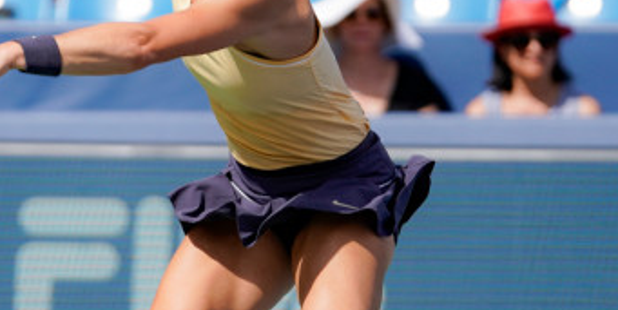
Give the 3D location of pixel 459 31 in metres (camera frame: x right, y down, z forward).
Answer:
(0.56, -0.46, 13.28)

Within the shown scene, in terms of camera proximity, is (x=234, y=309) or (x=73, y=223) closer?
(x=234, y=309)

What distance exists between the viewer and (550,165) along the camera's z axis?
1143 centimetres

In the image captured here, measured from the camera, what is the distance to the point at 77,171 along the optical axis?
1182cm

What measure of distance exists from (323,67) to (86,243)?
3.67 m

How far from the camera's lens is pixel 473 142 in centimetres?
1162

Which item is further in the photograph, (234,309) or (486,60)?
(486,60)

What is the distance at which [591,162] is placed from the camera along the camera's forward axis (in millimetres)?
11409

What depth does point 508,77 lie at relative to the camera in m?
12.6

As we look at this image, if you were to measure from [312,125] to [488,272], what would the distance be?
10.8 feet

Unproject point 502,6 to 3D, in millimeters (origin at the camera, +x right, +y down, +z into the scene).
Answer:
(684, -524, 12615)

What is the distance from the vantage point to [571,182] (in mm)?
11416

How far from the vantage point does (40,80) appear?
13.8 meters

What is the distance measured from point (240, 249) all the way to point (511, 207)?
3156mm

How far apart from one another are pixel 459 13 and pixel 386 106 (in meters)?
1.77

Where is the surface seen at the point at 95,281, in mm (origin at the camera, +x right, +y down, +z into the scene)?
(-706, 419, 11788)

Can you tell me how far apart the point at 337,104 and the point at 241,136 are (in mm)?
250

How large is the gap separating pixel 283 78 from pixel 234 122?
39 centimetres

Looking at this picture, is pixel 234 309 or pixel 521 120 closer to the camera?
pixel 234 309

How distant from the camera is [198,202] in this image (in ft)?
27.9

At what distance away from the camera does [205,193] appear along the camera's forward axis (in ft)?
28.1
